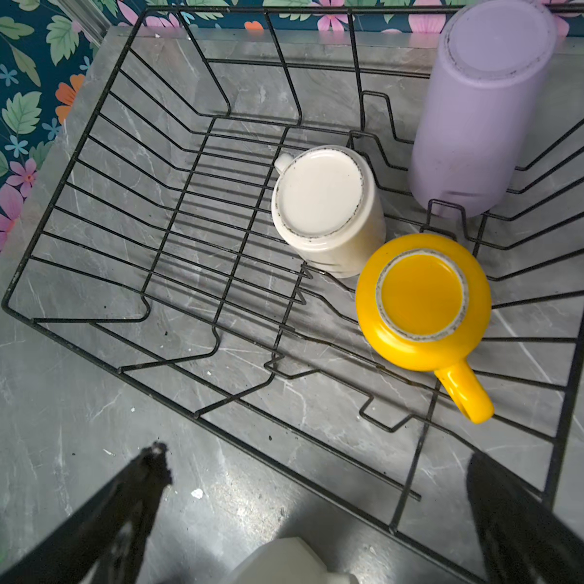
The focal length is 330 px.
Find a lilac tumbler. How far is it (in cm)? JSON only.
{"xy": [500, 35], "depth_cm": 18.2}
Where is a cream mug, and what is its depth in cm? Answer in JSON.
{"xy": [328, 215], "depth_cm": 24.0}
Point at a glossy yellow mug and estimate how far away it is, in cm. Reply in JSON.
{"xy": [422, 288], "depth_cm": 19.2}
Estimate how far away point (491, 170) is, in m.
0.236
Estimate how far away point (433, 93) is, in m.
0.213
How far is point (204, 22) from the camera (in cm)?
51.2
